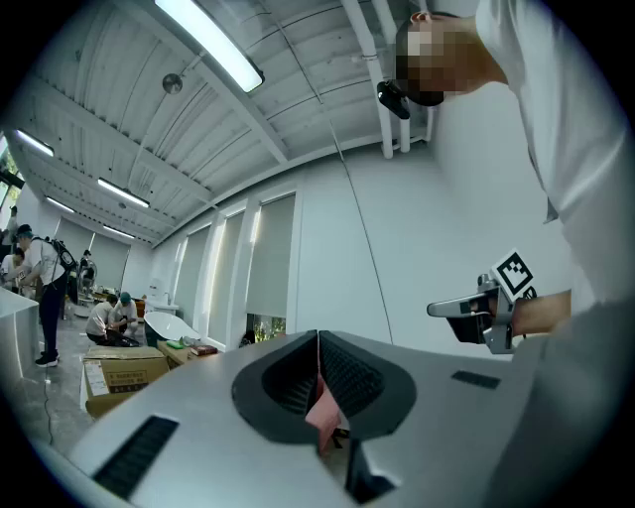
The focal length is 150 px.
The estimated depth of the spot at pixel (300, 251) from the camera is 1.47 meters.
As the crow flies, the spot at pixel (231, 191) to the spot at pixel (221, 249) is 1.01 meters.
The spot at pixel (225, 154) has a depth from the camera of 1.66 meters.
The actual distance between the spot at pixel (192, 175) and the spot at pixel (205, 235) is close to 1.29 meters.
